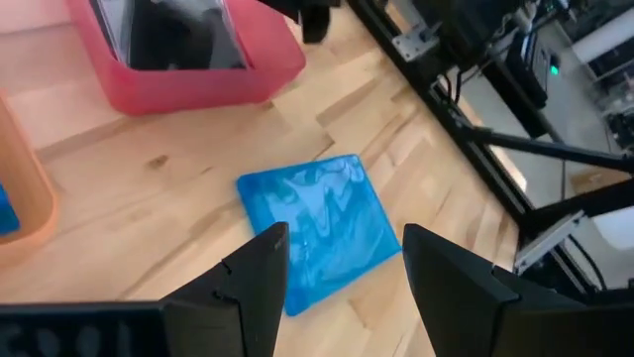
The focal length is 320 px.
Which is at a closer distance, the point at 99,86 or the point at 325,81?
the point at 99,86

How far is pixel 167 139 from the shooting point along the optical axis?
1.035 ft

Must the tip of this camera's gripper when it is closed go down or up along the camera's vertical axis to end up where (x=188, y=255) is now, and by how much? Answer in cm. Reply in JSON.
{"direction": "down", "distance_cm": 4.6}

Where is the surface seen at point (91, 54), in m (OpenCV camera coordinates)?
(-0.209, -0.117, 0.291)

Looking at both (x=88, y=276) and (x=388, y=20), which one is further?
(x=388, y=20)

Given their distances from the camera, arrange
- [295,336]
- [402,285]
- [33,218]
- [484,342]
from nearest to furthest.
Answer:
[484,342], [33,218], [295,336], [402,285]

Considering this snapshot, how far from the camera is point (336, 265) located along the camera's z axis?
1.194 ft

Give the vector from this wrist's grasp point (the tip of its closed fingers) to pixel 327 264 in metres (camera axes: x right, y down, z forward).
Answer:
(-0.002, 0.072, 0.247)

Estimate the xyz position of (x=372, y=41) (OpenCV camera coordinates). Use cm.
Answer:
(11.3, -29.9, 68.1)

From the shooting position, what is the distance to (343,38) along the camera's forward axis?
61.8 centimetres

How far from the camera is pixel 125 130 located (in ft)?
0.959

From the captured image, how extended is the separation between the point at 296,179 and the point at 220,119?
0.363 ft

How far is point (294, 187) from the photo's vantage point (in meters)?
0.370

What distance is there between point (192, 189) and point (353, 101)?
0.332m

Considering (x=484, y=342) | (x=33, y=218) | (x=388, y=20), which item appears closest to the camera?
(x=484, y=342)

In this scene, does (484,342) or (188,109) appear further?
(188,109)

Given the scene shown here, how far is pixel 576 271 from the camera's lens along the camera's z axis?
25.23 inches

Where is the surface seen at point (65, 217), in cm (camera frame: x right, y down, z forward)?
(-19.2, 2.7, 24.0)

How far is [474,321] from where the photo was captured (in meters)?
0.067

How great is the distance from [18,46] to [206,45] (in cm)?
16.7

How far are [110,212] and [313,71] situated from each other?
0.360 meters

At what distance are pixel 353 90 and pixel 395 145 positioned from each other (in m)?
0.123

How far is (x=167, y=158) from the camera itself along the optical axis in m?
0.308

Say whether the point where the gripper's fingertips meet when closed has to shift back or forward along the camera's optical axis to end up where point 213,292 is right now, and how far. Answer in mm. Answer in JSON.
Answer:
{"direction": "back", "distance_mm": 49}

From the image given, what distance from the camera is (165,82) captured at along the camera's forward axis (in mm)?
275

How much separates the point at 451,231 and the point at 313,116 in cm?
32.6

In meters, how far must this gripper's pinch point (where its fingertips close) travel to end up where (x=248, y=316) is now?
0.053
